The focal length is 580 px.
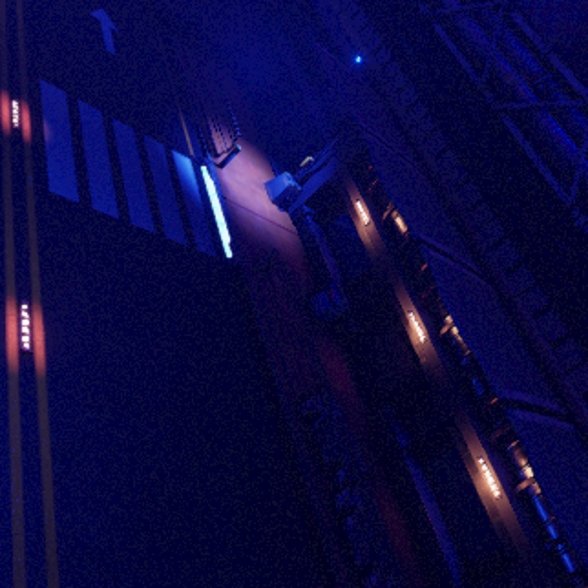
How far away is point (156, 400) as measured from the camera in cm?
1295

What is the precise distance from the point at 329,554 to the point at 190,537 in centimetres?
363

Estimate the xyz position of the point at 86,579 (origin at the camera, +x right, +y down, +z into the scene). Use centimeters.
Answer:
(-318, 451, 967)

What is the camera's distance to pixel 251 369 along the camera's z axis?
52.2ft

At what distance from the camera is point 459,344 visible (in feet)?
55.5

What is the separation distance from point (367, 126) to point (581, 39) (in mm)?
11066

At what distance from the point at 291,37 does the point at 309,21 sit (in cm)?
174

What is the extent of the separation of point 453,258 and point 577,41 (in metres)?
12.8

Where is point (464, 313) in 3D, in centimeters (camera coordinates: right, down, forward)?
(375, 43, 1229)

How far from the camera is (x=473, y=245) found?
17088mm

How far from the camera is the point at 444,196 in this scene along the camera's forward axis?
18344mm

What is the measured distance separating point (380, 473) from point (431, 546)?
243cm

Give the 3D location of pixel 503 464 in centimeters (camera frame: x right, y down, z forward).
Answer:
(582, 474, 1541)

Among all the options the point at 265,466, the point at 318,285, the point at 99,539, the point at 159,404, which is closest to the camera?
the point at 99,539

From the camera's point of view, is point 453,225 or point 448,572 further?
point 453,225

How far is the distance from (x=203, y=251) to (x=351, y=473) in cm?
775

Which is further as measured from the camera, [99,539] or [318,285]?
[318,285]

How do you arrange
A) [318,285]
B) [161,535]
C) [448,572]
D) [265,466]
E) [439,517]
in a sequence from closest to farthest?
1. [161,535]
2. [265,466]
3. [448,572]
4. [439,517]
5. [318,285]

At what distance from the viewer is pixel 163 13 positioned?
26596 mm

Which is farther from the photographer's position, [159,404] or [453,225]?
[453,225]

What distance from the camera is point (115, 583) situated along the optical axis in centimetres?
993

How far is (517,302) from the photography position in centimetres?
1561

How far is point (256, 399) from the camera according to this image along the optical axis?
15.3 metres
